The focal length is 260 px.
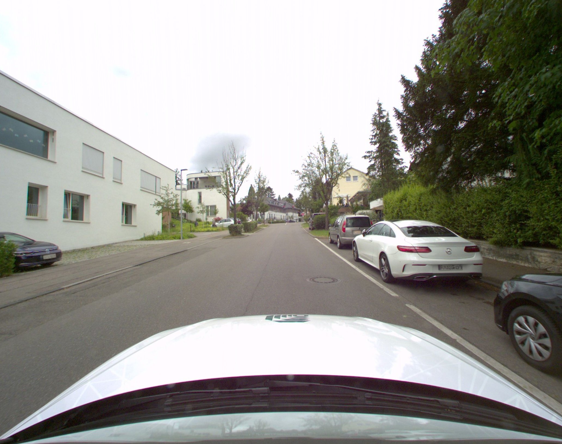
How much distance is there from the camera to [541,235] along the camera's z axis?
647 centimetres

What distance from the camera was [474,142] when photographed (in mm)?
9166

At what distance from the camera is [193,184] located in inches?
2183

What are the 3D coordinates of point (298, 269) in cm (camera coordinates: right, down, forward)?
(51, 136, 776)

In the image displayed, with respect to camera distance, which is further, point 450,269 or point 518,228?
point 518,228

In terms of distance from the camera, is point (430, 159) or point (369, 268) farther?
point (430, 159)

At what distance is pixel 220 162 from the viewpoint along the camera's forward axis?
22.9m

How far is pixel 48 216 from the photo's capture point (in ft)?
49.3

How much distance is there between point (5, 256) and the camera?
8172mm

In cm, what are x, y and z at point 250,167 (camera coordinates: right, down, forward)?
(-257, -452, 2205)

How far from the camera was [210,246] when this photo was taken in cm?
1609

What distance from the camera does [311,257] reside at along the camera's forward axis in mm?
9933

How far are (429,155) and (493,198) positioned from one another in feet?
9.25

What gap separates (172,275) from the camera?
7644 millimetres

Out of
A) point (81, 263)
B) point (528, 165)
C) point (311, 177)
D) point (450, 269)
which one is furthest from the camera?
point (311, 177)

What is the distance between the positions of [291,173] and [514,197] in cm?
1731

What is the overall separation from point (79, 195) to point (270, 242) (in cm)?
1329

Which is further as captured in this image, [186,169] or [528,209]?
[186,169]

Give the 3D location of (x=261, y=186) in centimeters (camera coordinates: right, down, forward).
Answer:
(-274, -506, 3766)

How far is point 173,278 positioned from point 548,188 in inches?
369

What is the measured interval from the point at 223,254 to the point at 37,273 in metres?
6.21

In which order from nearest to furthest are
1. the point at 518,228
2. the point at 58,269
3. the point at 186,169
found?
the point at 518,228 < the point at 58,269 < the point at 186,169

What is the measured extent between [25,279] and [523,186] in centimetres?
1374
